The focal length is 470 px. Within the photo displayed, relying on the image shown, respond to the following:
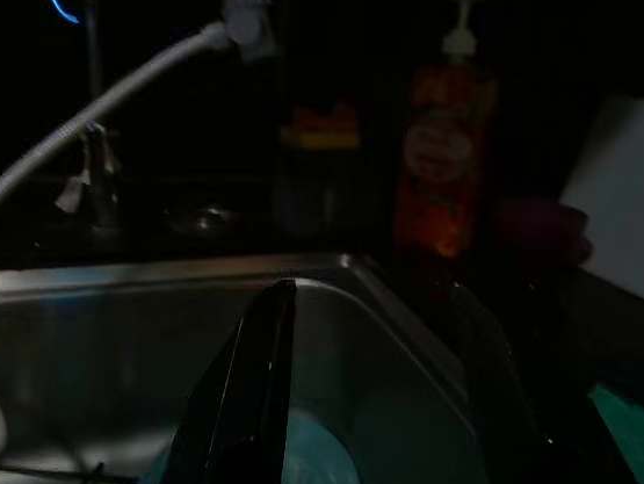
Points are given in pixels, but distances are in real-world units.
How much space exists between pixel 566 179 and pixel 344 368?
34.1cm

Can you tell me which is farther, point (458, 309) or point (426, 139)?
point (426, 139)

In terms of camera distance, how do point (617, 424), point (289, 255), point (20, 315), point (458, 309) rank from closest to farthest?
1. point (458, 309)
2. point (617, 424)
3. point (20, 315)
4. point (289, 255)

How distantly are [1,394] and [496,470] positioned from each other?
50.9 cm

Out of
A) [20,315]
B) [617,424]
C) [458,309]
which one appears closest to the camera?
[458,309]

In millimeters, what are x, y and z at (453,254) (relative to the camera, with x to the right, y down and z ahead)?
(141, 13, 495)

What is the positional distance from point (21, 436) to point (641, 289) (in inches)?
24.46

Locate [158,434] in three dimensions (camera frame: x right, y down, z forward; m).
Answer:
(-0.173, 0.204, 0.507)

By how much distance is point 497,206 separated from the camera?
18.74 inches

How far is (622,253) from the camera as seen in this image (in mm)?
470

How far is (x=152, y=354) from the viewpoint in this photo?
0.488 m

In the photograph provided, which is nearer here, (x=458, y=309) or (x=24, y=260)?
(x=458, y=309)

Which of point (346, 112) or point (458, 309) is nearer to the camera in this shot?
point (458, 309)

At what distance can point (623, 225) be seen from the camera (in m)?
0.473

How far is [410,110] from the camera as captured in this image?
1.589 ft

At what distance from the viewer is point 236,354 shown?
80 mm

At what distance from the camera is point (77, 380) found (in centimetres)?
47.1

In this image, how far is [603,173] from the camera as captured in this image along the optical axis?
1.632 feet

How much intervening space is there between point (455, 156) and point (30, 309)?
1.408ft

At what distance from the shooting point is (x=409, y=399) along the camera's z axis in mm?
380

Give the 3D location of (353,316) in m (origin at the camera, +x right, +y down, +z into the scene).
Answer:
(0.032, 0.073, 0.467)

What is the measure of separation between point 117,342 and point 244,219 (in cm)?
18.7

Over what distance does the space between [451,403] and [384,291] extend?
14.6 centimetres
